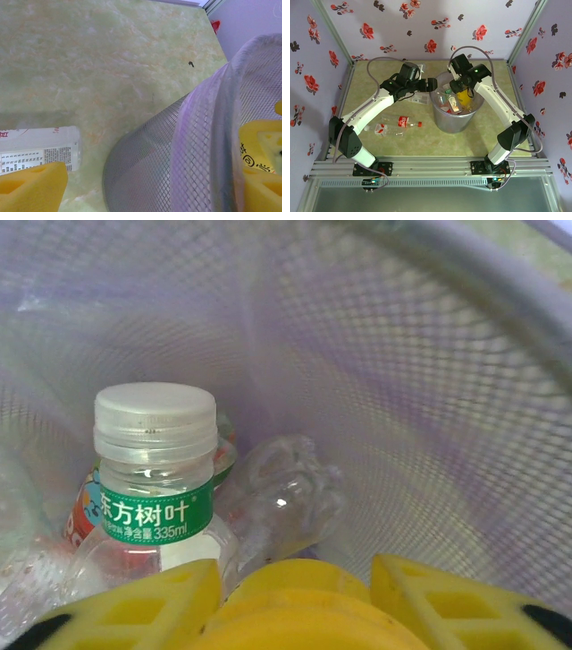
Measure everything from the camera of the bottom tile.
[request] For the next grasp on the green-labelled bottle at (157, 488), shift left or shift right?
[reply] Left!
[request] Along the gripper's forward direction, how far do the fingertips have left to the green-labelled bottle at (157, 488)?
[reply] Close to 0.025 meters.
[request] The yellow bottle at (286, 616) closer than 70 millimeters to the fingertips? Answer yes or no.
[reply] yes
